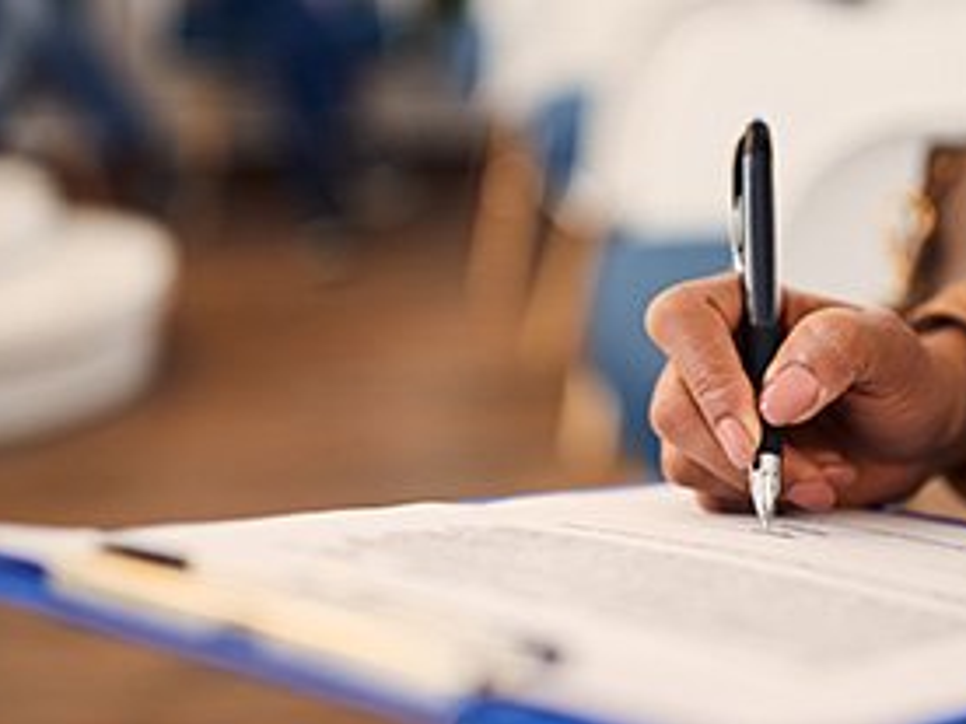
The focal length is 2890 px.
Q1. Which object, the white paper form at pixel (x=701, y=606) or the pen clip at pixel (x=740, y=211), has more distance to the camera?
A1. pen clip

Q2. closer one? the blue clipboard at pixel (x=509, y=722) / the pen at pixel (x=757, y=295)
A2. blue clipboard

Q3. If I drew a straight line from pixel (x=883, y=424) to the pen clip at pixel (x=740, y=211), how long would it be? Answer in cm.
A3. 9.5

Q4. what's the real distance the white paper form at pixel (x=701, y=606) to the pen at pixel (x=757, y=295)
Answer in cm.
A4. 22.0

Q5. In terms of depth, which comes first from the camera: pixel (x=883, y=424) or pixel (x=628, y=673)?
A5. pixel (x=628, y=673)

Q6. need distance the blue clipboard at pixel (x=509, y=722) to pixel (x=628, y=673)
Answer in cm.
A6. 3.6

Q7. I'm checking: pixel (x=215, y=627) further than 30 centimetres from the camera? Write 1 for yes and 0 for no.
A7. 1

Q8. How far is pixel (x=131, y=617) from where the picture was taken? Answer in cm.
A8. 83.9

